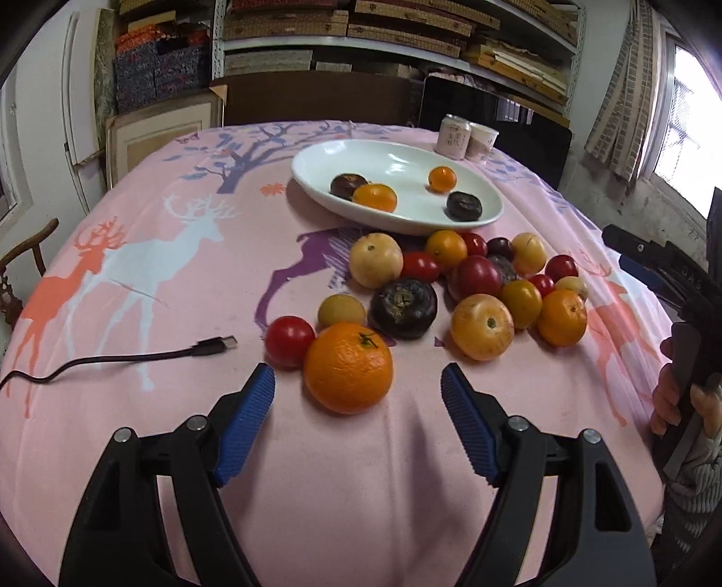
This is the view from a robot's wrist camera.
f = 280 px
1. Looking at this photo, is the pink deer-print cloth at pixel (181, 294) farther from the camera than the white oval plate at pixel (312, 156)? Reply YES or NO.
NO
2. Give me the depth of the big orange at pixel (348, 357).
4.8 inches
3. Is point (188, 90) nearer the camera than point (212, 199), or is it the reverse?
point (212, 199)
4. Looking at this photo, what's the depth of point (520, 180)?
18.3 inches
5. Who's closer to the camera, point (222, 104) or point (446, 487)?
point (446, 487)
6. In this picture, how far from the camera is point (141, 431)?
4.1 inches
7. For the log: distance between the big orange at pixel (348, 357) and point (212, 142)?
21.8 inches
